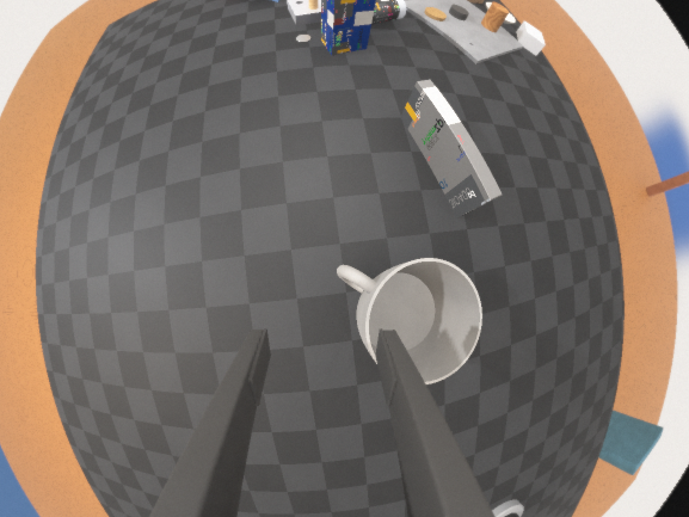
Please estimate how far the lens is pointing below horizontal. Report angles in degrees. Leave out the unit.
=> 82
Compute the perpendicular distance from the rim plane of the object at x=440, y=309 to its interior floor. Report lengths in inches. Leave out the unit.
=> 3
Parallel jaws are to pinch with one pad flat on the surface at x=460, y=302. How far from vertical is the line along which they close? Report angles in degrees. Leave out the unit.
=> 88
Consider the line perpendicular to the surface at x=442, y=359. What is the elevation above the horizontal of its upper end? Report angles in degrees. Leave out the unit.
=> 1
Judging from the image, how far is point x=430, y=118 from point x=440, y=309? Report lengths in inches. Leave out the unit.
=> 8
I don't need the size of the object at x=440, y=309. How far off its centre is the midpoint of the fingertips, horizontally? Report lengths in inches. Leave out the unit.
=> 3
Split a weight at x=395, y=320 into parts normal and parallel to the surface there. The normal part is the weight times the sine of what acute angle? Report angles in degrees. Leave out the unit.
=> 90
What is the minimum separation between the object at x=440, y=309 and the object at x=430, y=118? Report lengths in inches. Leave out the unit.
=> 3
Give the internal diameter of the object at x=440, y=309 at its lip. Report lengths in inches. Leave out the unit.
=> 3
